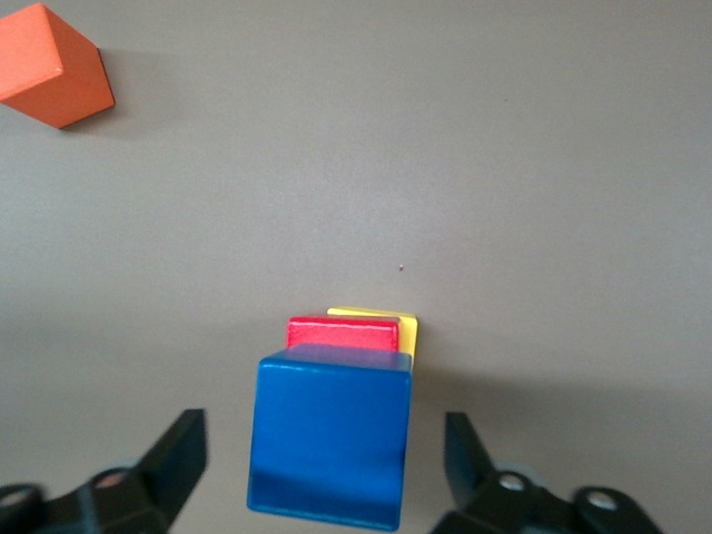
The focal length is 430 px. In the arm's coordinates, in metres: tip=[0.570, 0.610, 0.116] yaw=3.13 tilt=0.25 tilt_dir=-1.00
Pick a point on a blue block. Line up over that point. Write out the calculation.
Blue block: pixel (332, 405)
Spot straight below the gripper: (330, 425)
Offset right in the picture ≈ 0.007 m
Offset up in the picture ≈ 0.014 m
Picture right, in the arm's axes = (cos(yaw), sin(yaw)) = (cos(3.13), sin(3.13)) = (-1.000, 0.012)
Picture up, in the arm's axes = (-sin(yaw), cos(yaw)) = (-0.012, -1.000)
Move = offset right * picture right + offset up * picture up = 0.007 * (-1.000, 0.012) + 0.014 * (-0.012, -1.000) = (-0.007, -0.014) m
Goal = tip + move = (0.570, 0.610) + (-0.007, -0.014) = (0.563, 0.596) m
Distance to move = sqrt((-0.007)^2 + (-0.014)^2) = 0.016 m
Lined up before moving (within 0.02 m)? 0.016 < 0.02, so yes
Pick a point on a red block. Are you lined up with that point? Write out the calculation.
Red block: pixel (359, 333)
Spot straight below the gripper: (330, 425)
Offset right in the picture ≈ 0.010 m
Offset up in the picture ≈ 0.034 m
Picture right, in the arm's axes = (cos(yaw), sin(yaw)) = (cos(3.13), sin(3.13)) = (-1.000, 0.012)
Picture up, in the arm's axes = (-sin(yaw), cos(yaw)) = (-0.012, -1.000)
Move = offset right * picture right + offset up * picture up = 0.010 * (-1.000, 0.012) + 0.034 * (-0.012, -1.000) = (-0.010, -0.034) m
Goal = tip + move = (0.570, 0.610) + (-0.010, -0.034) = (0.560, 0.576) m
Distance to move = sqrt((-0.010)^2 + (-0.034)^2) = 0.035 m
Lined up (within 0.02 m)? 0.035 >= 0.02, so no
